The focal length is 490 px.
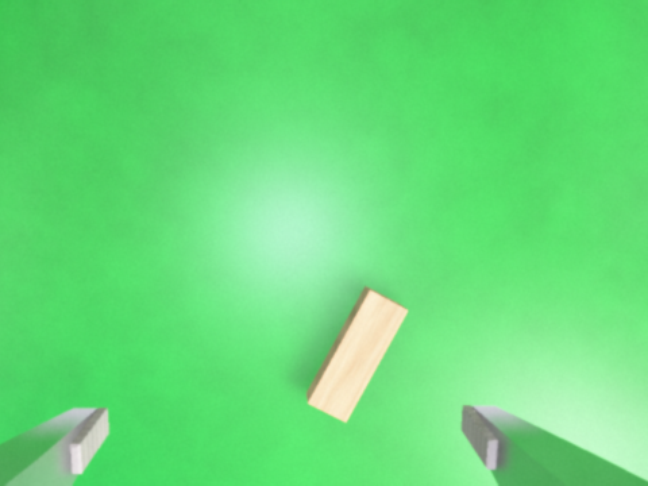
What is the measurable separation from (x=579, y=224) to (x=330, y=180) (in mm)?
134

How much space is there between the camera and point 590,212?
0.865 ft

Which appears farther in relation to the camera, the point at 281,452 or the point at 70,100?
the point at 281,452

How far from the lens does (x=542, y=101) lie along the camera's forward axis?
0.255 meters

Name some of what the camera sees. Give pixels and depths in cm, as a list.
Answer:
- block (355, 354): 24.4 cm

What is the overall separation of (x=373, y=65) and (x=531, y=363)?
17.7 centimetres

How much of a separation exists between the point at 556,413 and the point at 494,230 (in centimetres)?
10.7

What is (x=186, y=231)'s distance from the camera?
24.2cm

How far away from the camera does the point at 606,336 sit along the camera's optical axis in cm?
27.1

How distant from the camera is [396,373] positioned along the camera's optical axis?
260 mm

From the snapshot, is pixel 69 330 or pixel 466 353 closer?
pixel 69 330

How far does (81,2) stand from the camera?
22.7 centimetres

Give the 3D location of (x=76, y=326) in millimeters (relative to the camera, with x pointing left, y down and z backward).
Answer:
(124, 42, -240)

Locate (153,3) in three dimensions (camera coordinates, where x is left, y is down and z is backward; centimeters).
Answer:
(8.2, -11.4, -23.1)

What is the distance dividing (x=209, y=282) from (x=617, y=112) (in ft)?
0.744

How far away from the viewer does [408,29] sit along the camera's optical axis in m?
0.245

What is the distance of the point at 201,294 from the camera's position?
0.806ft
